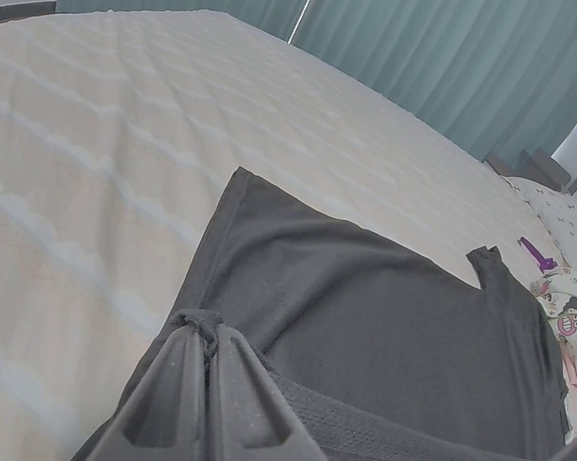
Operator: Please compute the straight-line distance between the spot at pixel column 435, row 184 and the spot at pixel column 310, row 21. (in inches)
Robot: ~45.7 in
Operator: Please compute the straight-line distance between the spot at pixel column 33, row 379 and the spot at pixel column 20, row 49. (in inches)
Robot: ~16.5 in
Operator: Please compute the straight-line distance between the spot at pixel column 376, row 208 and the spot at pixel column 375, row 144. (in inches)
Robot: ~10.0 in
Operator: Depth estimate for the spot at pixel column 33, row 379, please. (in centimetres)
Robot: ~10.5 cm
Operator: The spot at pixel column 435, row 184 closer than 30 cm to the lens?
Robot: no
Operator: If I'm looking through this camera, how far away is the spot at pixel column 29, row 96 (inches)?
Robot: ~8.2 in
